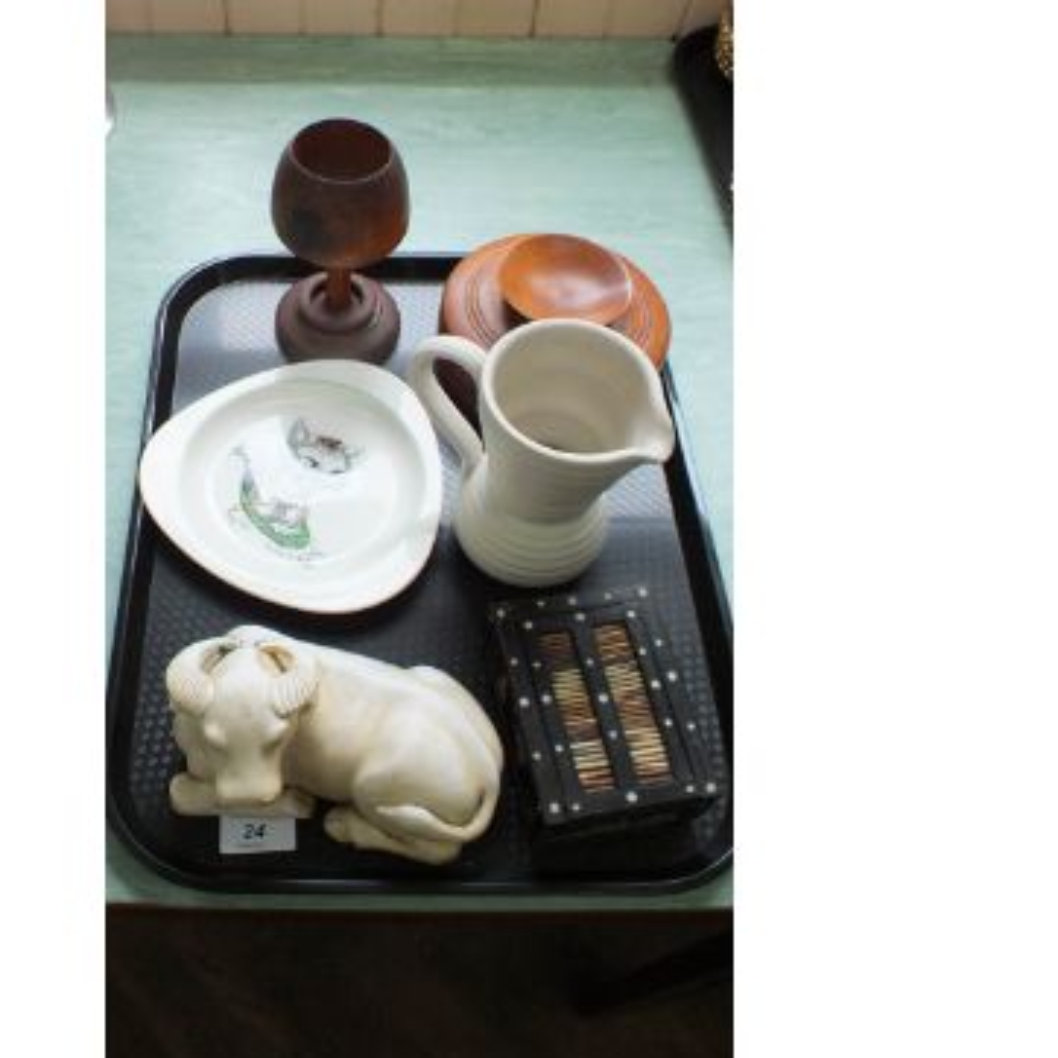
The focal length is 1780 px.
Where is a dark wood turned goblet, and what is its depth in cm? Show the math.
Location: (340, 238)
Edge pixels: (337, 355), (343, 121)
Apparent size = √((343 − 337)² + (355 − 121)²) = 234 px
Actual size ≈ 14.5 cm
Distance from the camera = focal length × actual size / apparent size = 1780 × 14.5 / 234 = 110.3 cm
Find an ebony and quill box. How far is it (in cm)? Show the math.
Location: (600, 714)
Edge pixels: (545, 597), (647, 825)
Apparent size = √((647 − 545)² + (825 − 597)²) = 250 px
Actual size ≈ 14.0 cm
Distance from the camera = focal length × actual size / apparent size = 1780 × 14.0 / 250 = 99.7 cm
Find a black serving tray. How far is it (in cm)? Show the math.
Location: (396, 629)
Edge pixels: (144, 442), (729, 851)
Apparent size = √((729 − 144)² + (851 − 442)²) = 714 px
Actual size ≈ 43.6 cm
Distance from the camera = focal length × actual size / apparent size = 1780 × 43.6 / 714 = 108.7 cm
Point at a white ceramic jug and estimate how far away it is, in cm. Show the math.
Location: (545, 442)
Edge pixels: (512, 583), (574, 322)
Apparent size = √((574 − 512)² + (583 − 322)²) = 268 px
Actual size ≈ 15.5 cm
Distance from the camera = focal length × actual size / apparent size = 1780 × 15.5 / 268 = 102.9 cm
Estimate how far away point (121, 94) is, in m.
1.361
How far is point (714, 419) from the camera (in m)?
1.204
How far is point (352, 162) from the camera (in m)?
1.110
